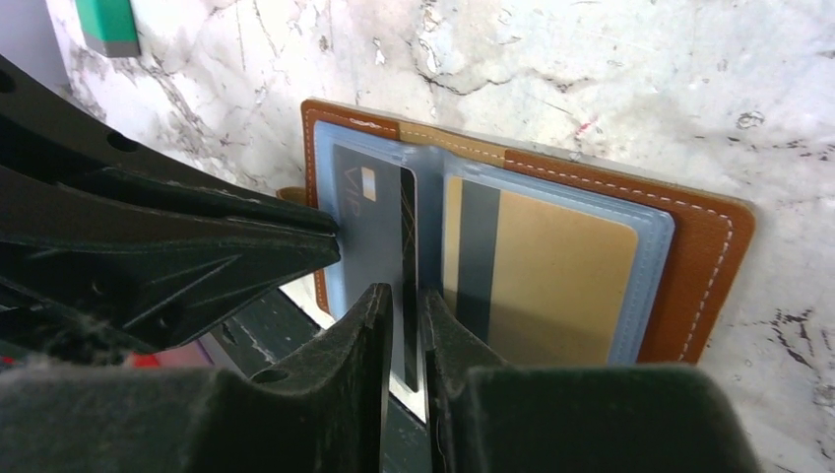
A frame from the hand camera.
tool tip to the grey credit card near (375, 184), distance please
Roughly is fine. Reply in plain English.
The gap between the jaw tips and the grey credit card near (375, 184) is about 4 cm.
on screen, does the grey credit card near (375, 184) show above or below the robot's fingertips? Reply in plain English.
The grey credit card near (375, 184) appears above the robot's fingertips in the frame.
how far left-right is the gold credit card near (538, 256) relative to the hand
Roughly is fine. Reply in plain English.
In the left-right direction, the gold credit card near (538, 256) is displaced from the claw by 4 cm to the right.
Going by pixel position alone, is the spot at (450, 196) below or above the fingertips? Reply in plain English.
In the 2D image, the spot at (450, 196) is above the fingertips.
